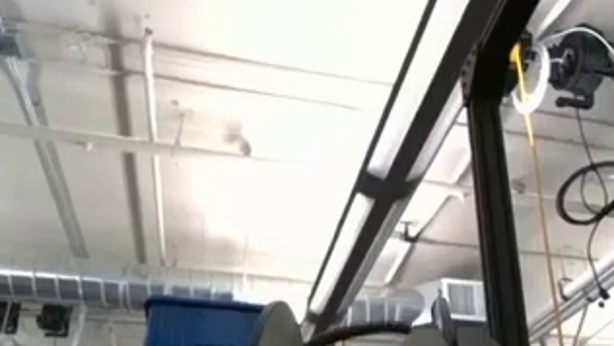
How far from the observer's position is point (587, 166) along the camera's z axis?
2.851 meters

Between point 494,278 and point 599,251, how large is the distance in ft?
10.879

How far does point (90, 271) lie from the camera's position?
4.164 meters

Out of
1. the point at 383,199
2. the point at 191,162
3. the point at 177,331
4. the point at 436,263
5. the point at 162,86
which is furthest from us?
the point at 436,263

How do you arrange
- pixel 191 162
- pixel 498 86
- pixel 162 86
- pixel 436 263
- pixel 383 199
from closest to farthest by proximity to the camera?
pixel 498 86 < pixel 383 199 < pixel 162 86 < pixel 191 162 < pixel 436 263

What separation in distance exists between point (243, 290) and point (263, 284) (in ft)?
0.432

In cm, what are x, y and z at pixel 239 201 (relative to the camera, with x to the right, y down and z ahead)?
(-37.2, 17.0, 370.1)

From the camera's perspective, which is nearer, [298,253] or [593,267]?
[593,267]

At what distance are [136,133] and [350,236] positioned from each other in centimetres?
142.1

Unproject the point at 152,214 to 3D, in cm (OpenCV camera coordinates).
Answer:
(-90.0, 25.9, 389.2)

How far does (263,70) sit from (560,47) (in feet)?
4.221

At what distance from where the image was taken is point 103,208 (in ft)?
12.706

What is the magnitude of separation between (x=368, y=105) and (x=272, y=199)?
927mm

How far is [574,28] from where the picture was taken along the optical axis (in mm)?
2491

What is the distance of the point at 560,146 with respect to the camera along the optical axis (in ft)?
10.092

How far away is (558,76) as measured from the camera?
253.8cm

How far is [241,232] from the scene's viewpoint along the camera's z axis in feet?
12.848

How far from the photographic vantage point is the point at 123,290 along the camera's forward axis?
13.712 feet

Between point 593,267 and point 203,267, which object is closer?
point 593,267

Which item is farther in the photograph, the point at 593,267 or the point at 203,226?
the point at 203,226

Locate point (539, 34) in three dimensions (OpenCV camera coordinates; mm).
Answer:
(943, -565, 2526)

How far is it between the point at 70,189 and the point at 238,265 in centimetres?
110.1

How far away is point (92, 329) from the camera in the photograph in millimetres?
4821
